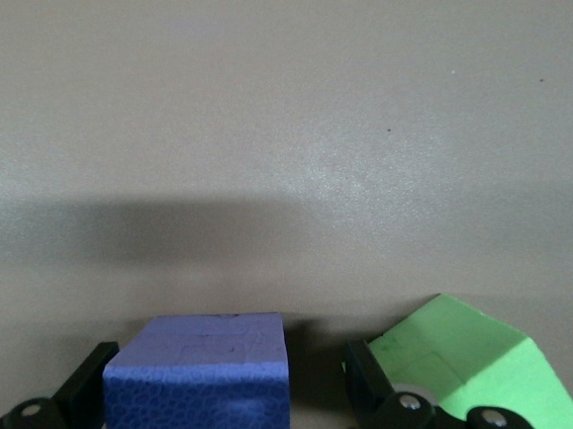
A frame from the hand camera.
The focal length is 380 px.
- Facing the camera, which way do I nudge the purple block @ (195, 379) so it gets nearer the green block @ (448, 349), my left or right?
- left
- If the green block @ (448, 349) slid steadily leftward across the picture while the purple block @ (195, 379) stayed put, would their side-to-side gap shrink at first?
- yes
